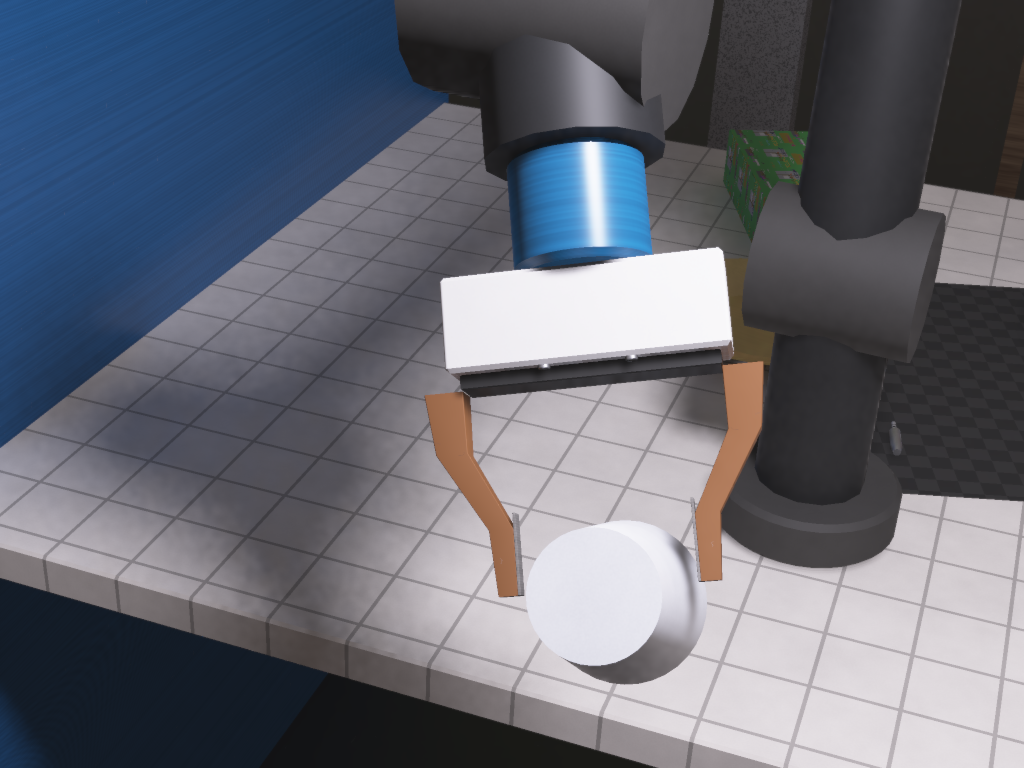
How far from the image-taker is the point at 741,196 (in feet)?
4.919

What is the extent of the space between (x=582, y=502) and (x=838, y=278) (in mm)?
251

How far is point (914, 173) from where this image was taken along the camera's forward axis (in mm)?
904

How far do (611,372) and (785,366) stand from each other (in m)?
0.412

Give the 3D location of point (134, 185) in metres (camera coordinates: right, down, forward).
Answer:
(-0.292, -0.154, 1.173)

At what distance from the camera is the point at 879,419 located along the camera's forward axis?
117.2 cm

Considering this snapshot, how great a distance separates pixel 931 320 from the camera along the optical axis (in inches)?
52.20

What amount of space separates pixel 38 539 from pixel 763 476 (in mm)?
480

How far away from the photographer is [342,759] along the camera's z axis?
65.84 inches

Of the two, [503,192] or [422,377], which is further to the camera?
[503,192]

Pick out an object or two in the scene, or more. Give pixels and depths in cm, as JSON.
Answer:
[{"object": "plug", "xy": [895, 439], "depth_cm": 113.0}]

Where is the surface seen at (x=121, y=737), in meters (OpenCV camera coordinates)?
(-0.346, 0.313, 1.342)

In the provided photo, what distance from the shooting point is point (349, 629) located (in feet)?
3.024

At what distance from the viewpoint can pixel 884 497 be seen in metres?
1.012

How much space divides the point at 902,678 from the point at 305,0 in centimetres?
82.3

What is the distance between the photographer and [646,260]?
1.904 ft

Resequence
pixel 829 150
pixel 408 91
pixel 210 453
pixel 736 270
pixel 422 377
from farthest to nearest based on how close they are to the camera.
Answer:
pixel 408 91 → pixel 736 270 → pixel 422 377 → pixel 210 453 → pixel 829 150

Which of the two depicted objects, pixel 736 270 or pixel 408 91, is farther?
pixel 408 91
